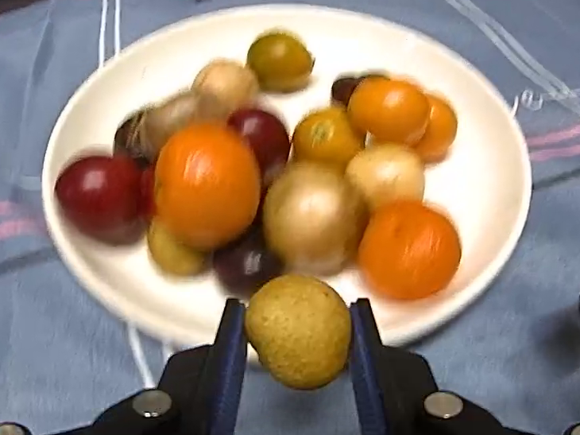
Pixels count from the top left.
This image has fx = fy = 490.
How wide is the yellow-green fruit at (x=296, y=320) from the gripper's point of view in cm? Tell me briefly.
About 2.7cm, judging by the image.

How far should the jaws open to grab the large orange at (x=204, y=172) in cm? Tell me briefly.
Just about 4.1cm.

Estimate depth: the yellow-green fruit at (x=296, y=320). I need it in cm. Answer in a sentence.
It's roughly 10.6cm from the lens.

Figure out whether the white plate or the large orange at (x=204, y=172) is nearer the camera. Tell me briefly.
Looks like the large orange.

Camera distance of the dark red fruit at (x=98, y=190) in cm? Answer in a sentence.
The dark red fruit at (x=98, y=190) sits about 19.4cm away.

